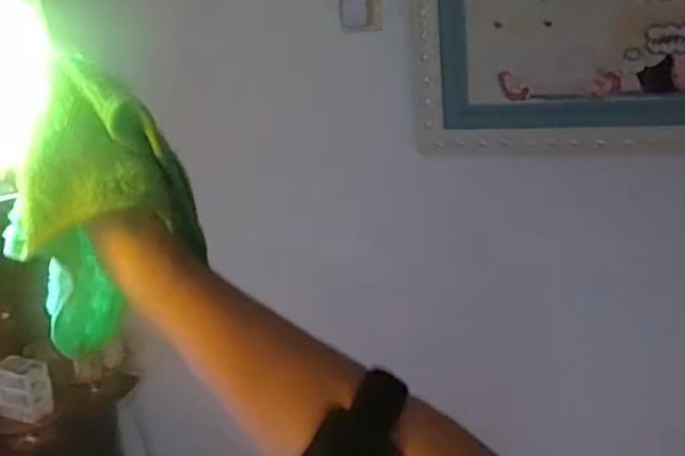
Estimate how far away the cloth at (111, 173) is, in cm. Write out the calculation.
Opposite edges: (56, 55), (79, 359)
Actual size ≈ 14.0 cm
Size in the image = √((79 - 56)² + (359 - 55)²) = 305 px
Focal length ≈ 670 px
Distance from the camera = focal length · actual size / size in the image = 670 · 14.0 / 305 = 30.8 cm
